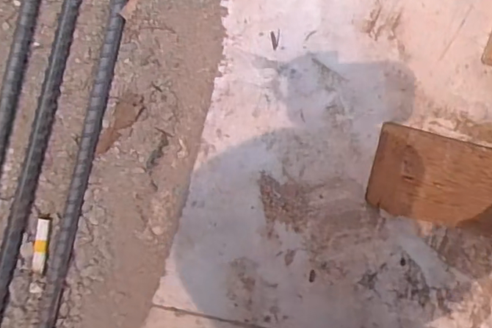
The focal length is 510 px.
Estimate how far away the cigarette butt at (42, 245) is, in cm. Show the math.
Endpoints: (44, 217), (36, 274)
Real size ≈ 4.2 cm
Apparent size = √((44 - 36)² + (274 - 217)²) = 58 px
Depth = focal length × real size / apparent size = 510 × 4.2 / 58 = 36.9 cm
